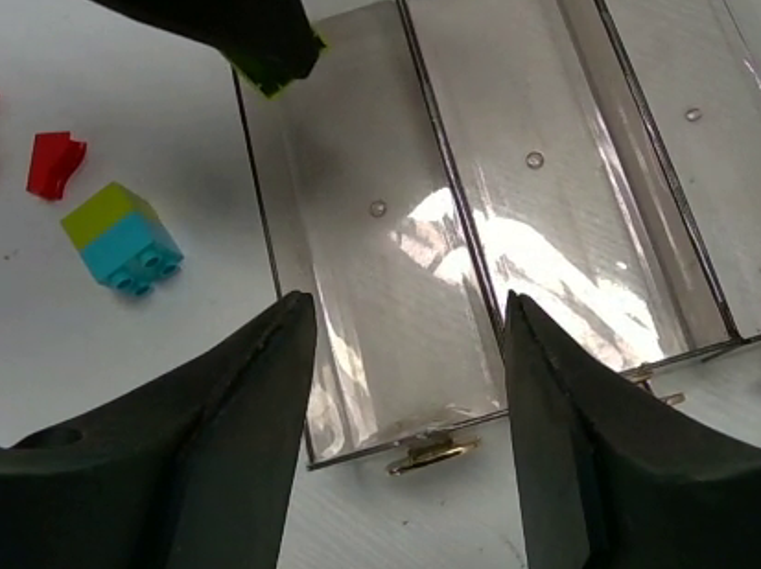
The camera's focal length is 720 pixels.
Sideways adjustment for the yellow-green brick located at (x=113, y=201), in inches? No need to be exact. Left: 6 inches.
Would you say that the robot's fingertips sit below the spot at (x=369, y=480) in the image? No.
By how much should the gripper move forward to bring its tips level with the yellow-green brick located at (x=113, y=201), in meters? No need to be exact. Around 0.14 meters.
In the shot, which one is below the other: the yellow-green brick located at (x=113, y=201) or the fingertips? The fingertips.
